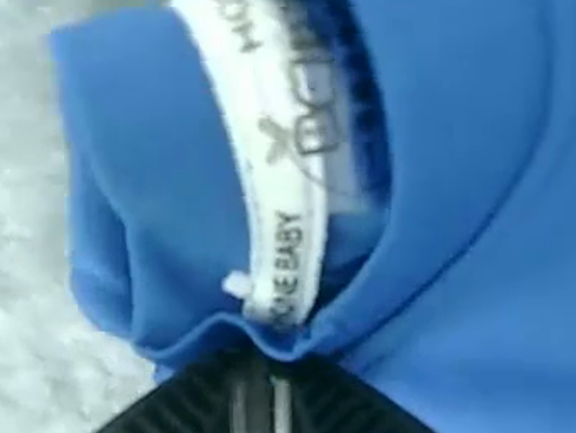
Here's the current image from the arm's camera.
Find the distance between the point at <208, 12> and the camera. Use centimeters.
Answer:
Approx. 9.2 centimeters
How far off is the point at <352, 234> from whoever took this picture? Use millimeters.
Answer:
Approx. 101 millimeters
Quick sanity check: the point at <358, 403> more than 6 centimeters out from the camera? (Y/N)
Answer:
Y
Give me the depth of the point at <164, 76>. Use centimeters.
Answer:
Approx. 9.0 centimeters
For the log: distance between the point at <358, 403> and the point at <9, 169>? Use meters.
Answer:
Approx. 0.063 meters
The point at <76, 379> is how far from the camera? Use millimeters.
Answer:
Approx. 127 millimeters
